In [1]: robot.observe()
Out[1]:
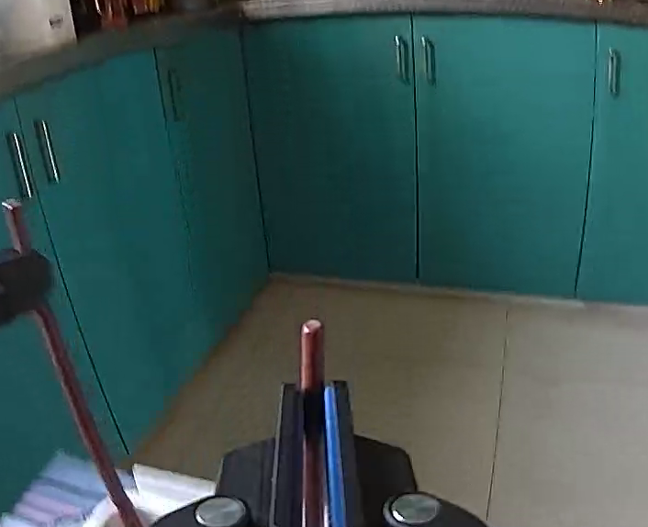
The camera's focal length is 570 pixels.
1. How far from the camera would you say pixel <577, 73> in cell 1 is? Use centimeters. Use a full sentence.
From the look of it, pixel <577, 73> in cell 1 is 111.4 centimeters from the camera.
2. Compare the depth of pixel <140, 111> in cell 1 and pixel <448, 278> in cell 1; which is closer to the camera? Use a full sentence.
Out of pixel <140, 111> in cell 1 and pixel <448, 278> in cell 1, closest to the camera is pixel <140, 111> in cell 1.
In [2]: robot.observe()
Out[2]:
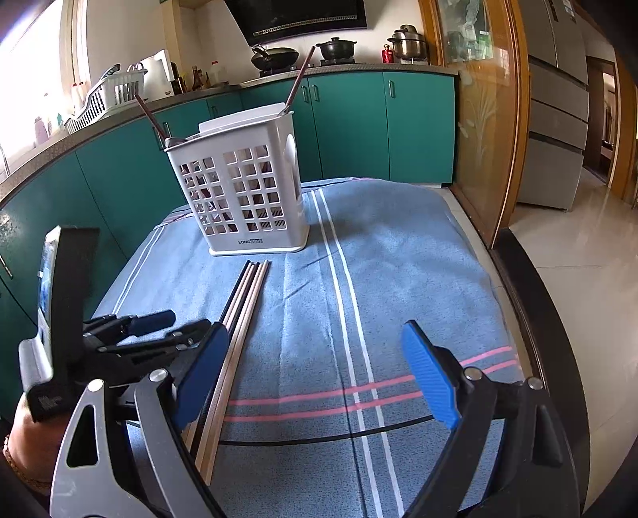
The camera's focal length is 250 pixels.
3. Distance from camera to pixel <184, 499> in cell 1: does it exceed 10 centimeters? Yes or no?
yes
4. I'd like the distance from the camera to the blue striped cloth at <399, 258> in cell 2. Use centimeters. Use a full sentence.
The distance between the lens and the blue striped cloth at <399, 258> in cell 2 is 25.7 centimeters.
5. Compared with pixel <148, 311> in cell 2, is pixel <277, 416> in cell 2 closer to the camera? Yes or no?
yes
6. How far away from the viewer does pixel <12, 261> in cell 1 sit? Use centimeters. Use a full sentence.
From where the picture was taken, pixel <12, 261> in cell 1 is about 14.5 centimeters away.
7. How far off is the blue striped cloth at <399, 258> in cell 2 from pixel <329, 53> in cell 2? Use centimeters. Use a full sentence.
A straight line from pixel <329, 53> in cell 2 to the blue striped cloth at <399, 258> in cell 2 would be 154.7 centimeters long.
